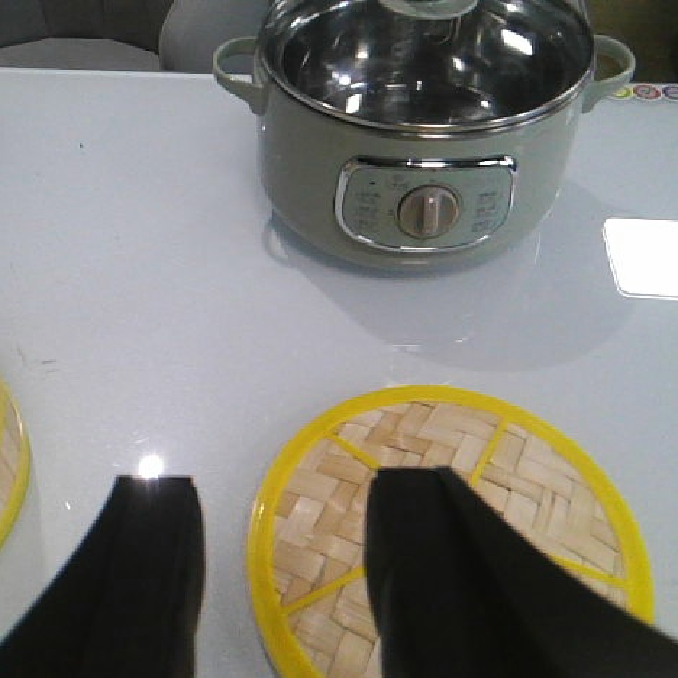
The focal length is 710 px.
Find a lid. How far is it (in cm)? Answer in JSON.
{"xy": [503, 64], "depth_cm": 49.4}
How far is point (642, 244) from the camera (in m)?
0.584
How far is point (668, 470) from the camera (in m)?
0.451
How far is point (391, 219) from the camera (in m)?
0.491
